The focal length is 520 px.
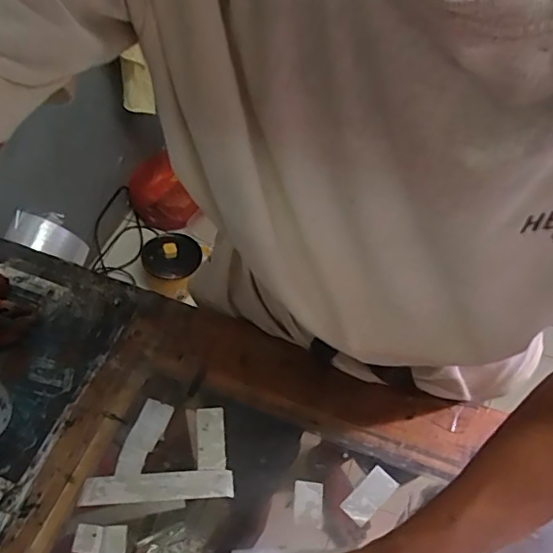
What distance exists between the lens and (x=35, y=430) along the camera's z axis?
0.471m

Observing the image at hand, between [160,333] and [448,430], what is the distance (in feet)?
1.015

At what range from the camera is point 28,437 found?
46.6cm

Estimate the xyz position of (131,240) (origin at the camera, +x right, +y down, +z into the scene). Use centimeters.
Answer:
(-45.6, -10.5, 163.0)

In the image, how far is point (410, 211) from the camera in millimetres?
269

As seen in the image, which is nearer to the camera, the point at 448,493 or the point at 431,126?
the point at 431,126

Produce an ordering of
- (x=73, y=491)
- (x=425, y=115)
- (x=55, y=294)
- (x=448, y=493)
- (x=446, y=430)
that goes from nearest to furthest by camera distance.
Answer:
1. (x=425, y=115)
2. (x=448, y=493)
3. (x=73, y=491)
4. (x=446, y=430)
5. (x=55, y=294)

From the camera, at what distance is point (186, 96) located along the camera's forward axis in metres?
0.263

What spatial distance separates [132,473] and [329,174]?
341 mm

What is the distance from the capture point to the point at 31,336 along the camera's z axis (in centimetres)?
53.5

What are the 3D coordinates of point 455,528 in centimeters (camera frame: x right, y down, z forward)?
(12.9, 18.3, 36.9)

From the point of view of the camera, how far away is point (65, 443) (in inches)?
18.38

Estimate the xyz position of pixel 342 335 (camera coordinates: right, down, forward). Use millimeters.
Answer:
(46, 44, 377)

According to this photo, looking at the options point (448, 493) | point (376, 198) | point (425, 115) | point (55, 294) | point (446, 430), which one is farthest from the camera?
point (55, 294)

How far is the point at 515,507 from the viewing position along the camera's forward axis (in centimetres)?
36.0

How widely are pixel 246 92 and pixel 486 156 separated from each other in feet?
0.351

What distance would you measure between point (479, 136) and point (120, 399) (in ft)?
1.342

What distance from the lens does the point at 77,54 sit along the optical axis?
20.8 cm

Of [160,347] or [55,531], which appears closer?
[55,531]

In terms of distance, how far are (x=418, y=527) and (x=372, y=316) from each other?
17.0cm

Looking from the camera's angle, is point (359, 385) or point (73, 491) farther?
point (359, 385)

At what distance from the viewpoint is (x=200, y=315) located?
0.578 meters

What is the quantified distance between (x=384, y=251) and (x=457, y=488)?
0.209 m
